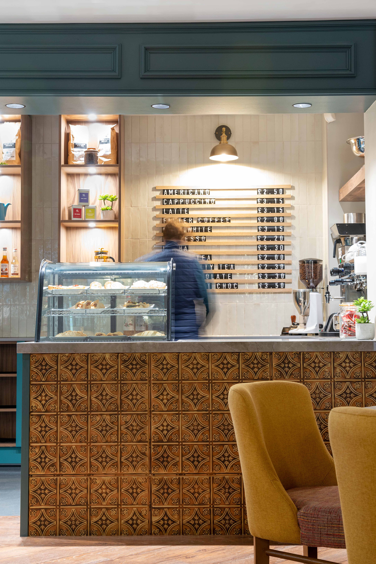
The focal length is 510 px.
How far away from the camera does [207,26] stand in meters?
2.91

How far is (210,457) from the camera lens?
272 cm

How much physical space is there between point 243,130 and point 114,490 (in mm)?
3938

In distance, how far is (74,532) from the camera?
2689 millimetres

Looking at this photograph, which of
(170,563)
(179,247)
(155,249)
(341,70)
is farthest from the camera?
(155,249)

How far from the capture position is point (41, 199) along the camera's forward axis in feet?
17.3

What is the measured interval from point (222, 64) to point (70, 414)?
2.11 m

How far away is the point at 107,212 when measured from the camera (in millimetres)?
4926

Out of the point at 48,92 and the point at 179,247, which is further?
the point at 179,247

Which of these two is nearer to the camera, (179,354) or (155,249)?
(179,354)

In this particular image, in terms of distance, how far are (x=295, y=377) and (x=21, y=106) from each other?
2.29 meters

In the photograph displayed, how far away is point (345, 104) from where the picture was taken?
3055 millimetres

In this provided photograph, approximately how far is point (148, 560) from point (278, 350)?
1193 millimetres

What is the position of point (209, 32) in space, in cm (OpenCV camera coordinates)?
(12, -141, 291)

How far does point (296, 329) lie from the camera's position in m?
3.94

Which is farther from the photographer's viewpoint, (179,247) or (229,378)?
(179,247)

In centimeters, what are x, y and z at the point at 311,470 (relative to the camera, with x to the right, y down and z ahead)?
(50, 76, 207)

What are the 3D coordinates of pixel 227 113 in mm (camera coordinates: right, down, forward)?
(245, -1036, 3164)

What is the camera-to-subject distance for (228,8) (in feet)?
9.12

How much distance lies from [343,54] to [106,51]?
135 centimetres

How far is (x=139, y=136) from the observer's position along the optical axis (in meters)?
5.39

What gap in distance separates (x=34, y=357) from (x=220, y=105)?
181 cm

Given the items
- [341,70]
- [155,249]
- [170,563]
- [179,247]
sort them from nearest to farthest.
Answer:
[170,563] < [341,70] < [179,247] < [155,249]
